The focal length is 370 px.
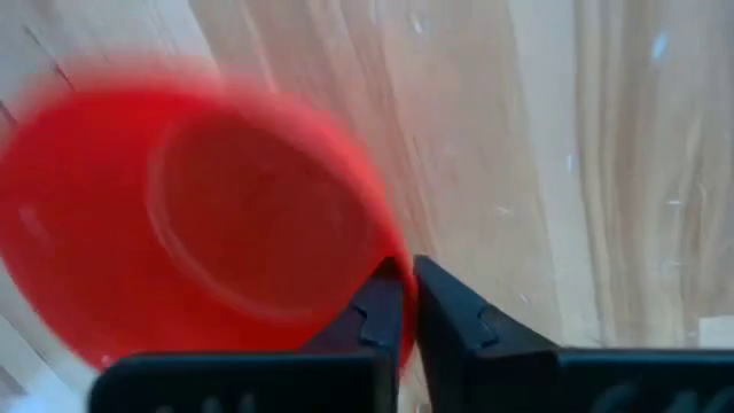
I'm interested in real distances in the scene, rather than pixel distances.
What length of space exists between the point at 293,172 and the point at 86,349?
0.10 meters

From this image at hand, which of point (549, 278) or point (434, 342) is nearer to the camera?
point (434, 342)

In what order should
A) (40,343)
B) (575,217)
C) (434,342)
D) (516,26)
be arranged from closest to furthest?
(434,342) < (516,26) < (575,217) < (40,343)

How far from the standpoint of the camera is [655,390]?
3.7cm

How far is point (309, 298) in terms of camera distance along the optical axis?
13.9 centimetres

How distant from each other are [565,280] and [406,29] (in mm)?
101

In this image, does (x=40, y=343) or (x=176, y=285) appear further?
(x=40, y=343)

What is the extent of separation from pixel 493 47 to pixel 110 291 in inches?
5.91

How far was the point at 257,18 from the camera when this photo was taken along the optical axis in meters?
0.11

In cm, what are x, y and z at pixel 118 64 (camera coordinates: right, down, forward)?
(-8.3, -4.7, 12.2)

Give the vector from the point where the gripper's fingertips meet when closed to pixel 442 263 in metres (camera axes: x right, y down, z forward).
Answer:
(0.015, 0.002, 0.031)

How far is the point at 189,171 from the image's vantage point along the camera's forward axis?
0.12 m

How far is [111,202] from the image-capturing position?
0.416 ft

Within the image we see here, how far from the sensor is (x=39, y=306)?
0.426ft

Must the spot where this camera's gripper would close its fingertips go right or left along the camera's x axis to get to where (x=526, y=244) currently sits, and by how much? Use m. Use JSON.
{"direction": "right", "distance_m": 0.043}

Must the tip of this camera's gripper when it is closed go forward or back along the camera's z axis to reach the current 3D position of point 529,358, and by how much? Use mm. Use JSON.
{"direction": "back", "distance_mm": 66}

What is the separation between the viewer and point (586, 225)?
0.12 meters

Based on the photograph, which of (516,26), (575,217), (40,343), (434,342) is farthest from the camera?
(40,343)

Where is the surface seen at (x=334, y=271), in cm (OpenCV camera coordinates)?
(-1.4, 2.2, 13.3)

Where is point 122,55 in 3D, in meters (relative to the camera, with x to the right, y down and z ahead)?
(-0.081, -0.049, 0.120)

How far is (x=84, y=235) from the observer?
0.13 m

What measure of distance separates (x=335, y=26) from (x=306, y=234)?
0.07 metres

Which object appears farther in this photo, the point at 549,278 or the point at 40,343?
the point at 40,343

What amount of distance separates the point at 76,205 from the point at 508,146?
0.463 ft

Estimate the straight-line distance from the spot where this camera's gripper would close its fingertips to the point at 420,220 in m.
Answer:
0.03

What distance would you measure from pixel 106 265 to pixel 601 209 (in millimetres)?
169

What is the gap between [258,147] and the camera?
11.7cm
